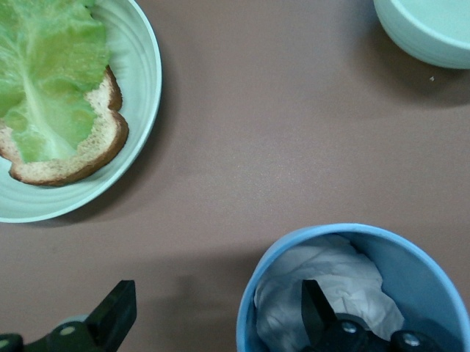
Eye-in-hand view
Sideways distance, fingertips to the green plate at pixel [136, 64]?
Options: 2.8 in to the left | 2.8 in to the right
2.8 in to the left
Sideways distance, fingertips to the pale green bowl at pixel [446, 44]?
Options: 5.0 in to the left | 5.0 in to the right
5.0 in to the right
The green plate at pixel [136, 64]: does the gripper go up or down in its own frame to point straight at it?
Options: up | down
up
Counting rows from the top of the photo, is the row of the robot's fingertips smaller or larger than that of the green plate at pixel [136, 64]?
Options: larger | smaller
larger
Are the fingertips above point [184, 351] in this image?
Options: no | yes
yes
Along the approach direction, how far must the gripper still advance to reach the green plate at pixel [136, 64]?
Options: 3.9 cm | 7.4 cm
7.4 cm
